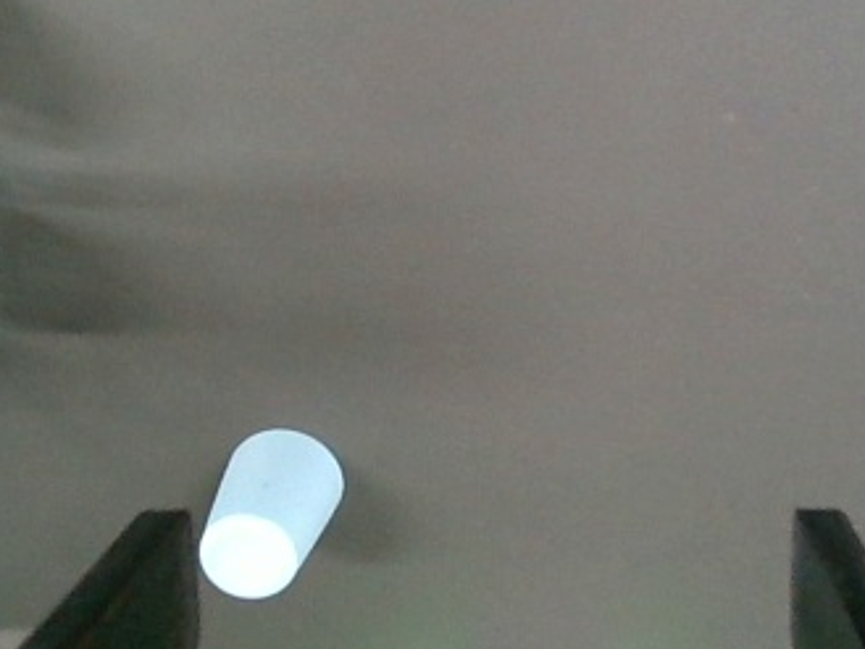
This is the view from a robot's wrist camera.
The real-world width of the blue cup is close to 6.8 cm.
